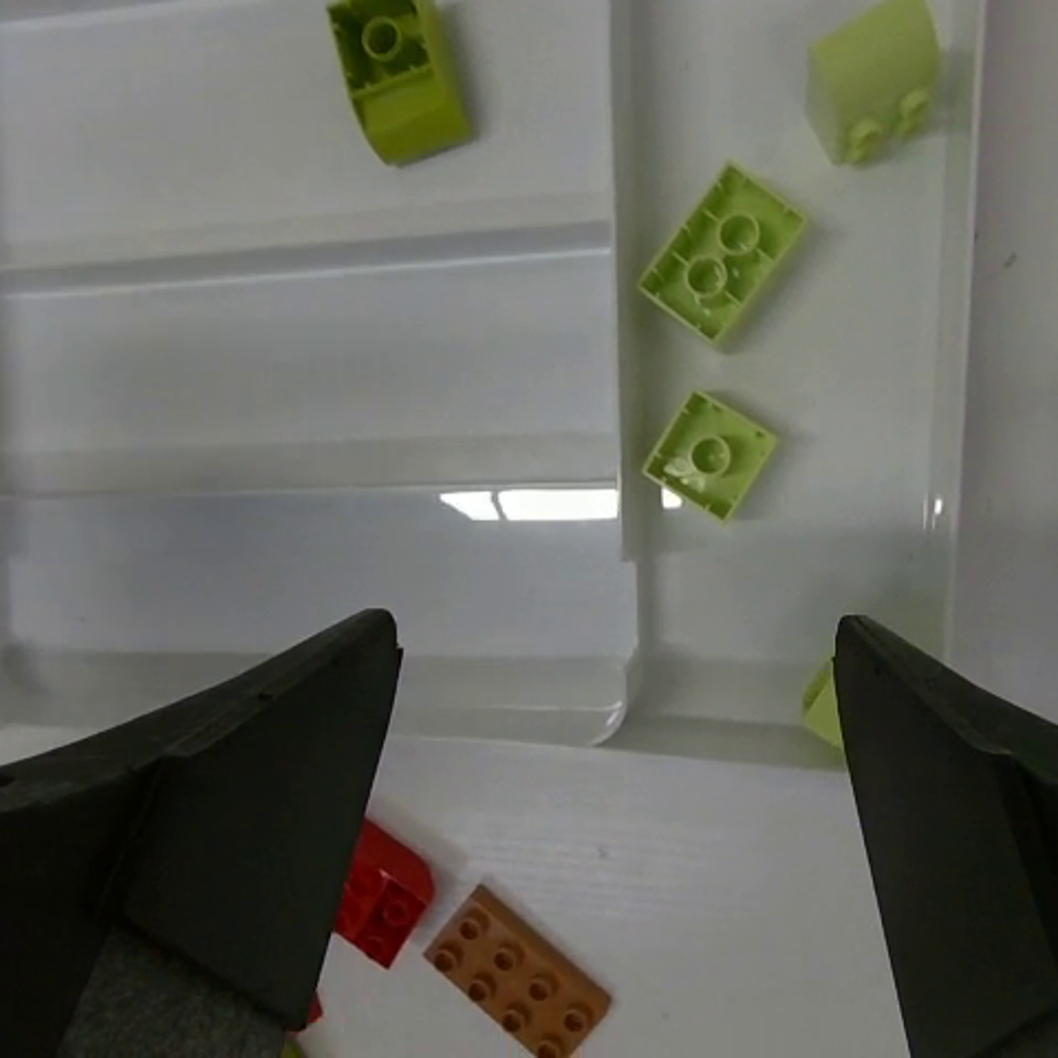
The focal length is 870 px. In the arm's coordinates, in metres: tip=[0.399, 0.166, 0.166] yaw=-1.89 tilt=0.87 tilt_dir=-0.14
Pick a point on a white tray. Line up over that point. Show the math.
White tray: pixel (261, 384)
Going straight down, the gripper lands at: (720, 571)
Offset right in the picture ≈ -0.169 m
Offset up in the picture ≈ 0.065 m
Picture right, in the arm's axes = (cos(yaw), sin(yaw)) = (cos(-1.89), sin(-1.89)) = (-0.314, -0.949)
Picture up, in the arm's axes = (-sin(yaw), cos(yaw)) = (0.949, -0.314)
Move = offset right · picture right + offset up · picture up = -0.169 · (-0.314, -0.949) + 0.065 · (0.949, -0.314) = (0.115, 0.140) m
Target = tip + move = (0.399, 0.166) + (0.115, 0.140) = (0.514, 0.306) m
Distance to move = √(0.115² + 0.140²) = 0.181 m
Already lined up (within 0.02 m)? 0.181 ≥ 0.02, so no
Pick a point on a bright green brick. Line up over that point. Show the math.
Bright green brick: pixel (721, 258)
Going straight down, the gripper lands at: (720, 571)
Offset right in the picture ≈ 0.002 m
Offset up in the picture ≈ 0.099 m
Picture right, in the arm's axes = (cos(yaw), sin(yaw)) = (cos(-1.89), sin(-1.89)) = (-0.314, -0.949)
Picture up, in the arm's axes = (-sin(yaw), cos(yaw)) = (0.949, -0.314)
Move = offset right · picture right + offset up · picture up = 0.002 · (-0.314, -0.949) + 0.099 · (0.949, -0.314) = (0.093, -0.033) m
Target = tip + move = (0.399, 0.166) + (0.093, -0.033) = (0.492, 0.133) m
Distance to move = √(0.093² + (-0.033)²) = 0.099 m
Already lined up (within 0.02 m)? 0.099 ≥ 0.02, so no
